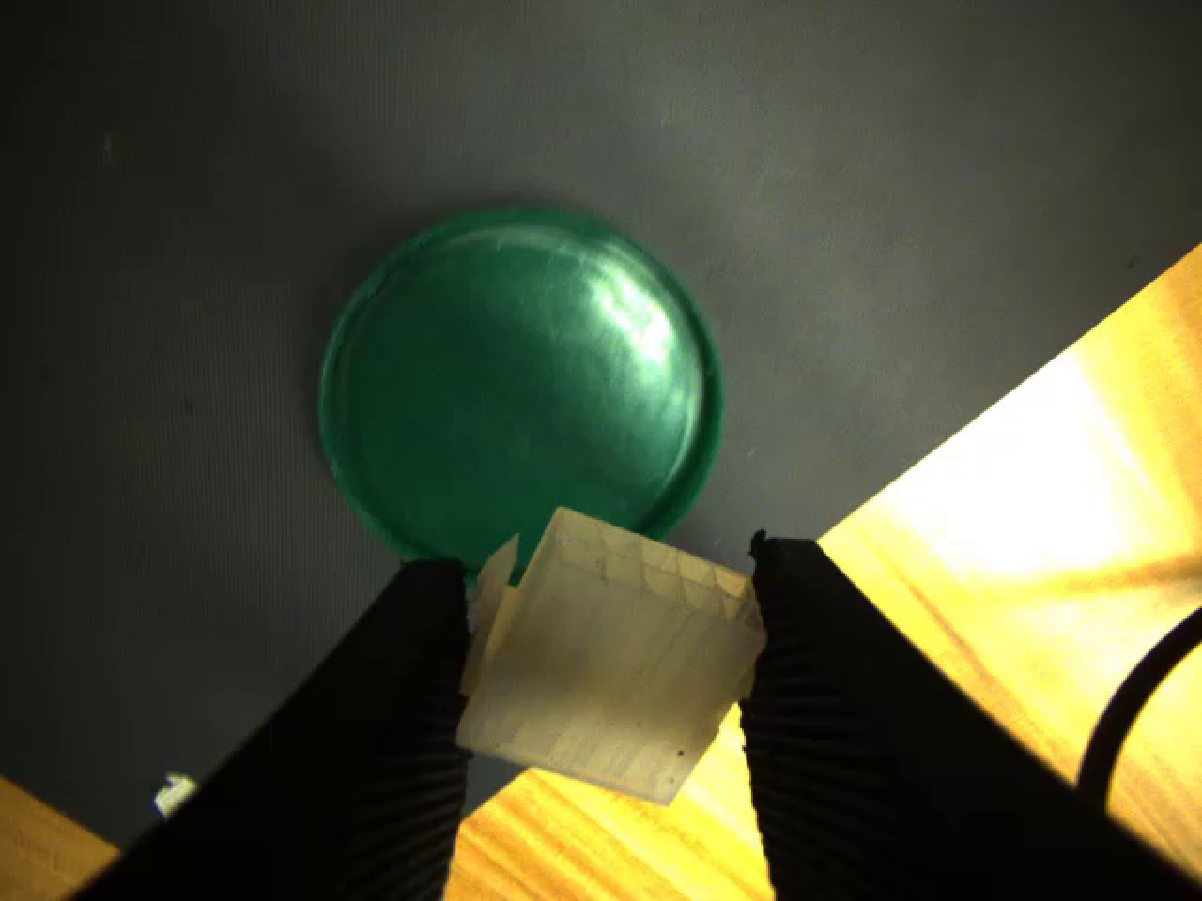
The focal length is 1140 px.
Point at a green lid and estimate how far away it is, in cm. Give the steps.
Location: (519, 370)
Edge pixels: (319, 427), (712, 344)
Apparent size = sqrt((712 - 319)**2 + (427 - 344)**2) = 402 px
Actual size ~ 7.0 cm
Distance from the camera = focal length * actual size / apparent size = 1140 * 7.0 / 402 = 19.9 cm
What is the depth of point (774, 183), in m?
0.194
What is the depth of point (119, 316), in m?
0.188
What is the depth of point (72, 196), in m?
0.180
